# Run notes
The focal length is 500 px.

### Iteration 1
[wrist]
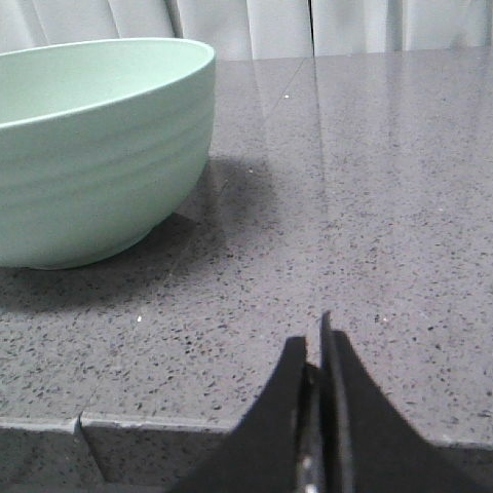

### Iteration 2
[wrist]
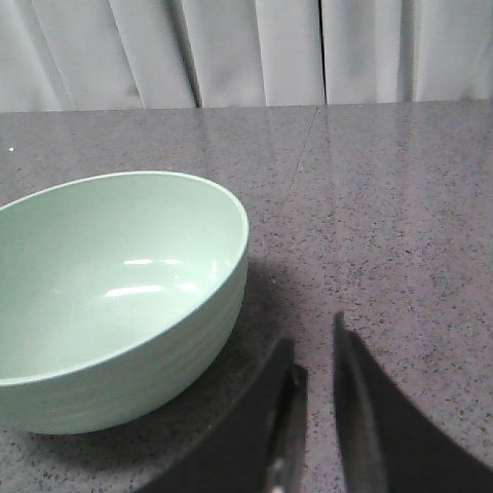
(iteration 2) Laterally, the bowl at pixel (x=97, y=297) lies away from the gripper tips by 165 mm left.
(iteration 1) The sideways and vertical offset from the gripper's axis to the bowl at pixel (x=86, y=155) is 96 mm left and 27 mm up.
